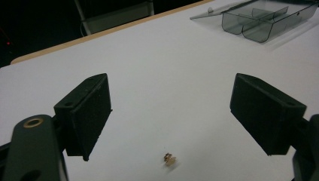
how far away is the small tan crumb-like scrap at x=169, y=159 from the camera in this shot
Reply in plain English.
Looking through the camera, the small tan crumb-like scrap at x=169, y=159 is about 7.1 in away.
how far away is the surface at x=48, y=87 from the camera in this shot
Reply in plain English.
Looking through the camera, the surface at x=48, y=87 is about 12.8 in away.
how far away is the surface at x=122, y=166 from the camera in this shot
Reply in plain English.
Looking through the camera, the surface at x=122, y=166 is about 7.3 in away.
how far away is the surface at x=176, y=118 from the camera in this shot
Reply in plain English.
Looking through the camera, the surface at x=176, y=118 is about 9.0 in away.
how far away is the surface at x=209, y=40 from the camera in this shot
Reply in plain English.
Looking through the camera, the surface at x=209, y=40 is about 15.5 in away.
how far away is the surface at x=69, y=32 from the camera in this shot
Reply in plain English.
Looking through the camera, the surface at x=69, y=32 is about 67.9 in away.
